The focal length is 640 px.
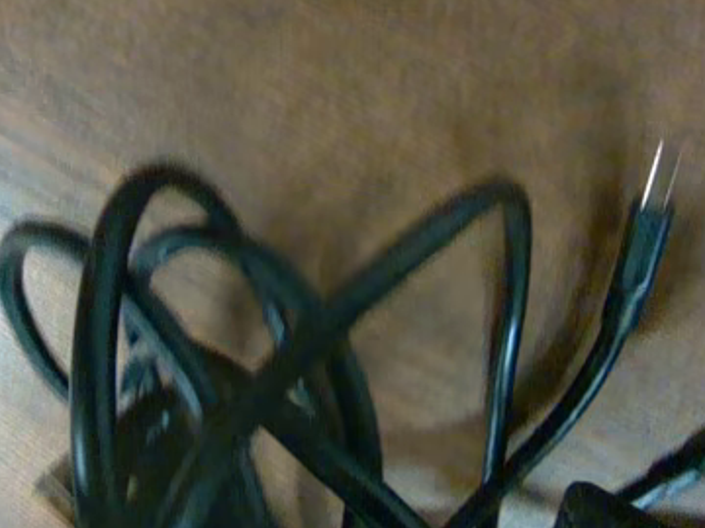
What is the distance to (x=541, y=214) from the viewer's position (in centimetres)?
16.6

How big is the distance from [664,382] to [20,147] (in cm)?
18.4

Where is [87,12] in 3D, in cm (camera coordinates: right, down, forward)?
(-7.3, -7.0, 16.9)

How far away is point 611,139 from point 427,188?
44mm

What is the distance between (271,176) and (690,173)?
3.98 inches

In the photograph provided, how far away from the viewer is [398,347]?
0.17m

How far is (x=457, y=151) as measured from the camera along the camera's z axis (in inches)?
6.52

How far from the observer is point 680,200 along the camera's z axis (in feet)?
0.54

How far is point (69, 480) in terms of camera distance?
0.18m

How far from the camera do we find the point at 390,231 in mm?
169

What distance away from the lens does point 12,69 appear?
172 mm

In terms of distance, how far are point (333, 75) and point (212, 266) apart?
0.06m

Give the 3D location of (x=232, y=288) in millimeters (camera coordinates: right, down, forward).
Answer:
(-34, 7, 173)

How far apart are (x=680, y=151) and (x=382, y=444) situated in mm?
103

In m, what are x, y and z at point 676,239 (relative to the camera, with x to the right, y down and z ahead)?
(0.077, -0.006, 0.164)

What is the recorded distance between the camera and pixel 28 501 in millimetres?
185

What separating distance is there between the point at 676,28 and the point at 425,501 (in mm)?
132

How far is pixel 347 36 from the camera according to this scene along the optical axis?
0.541 ft
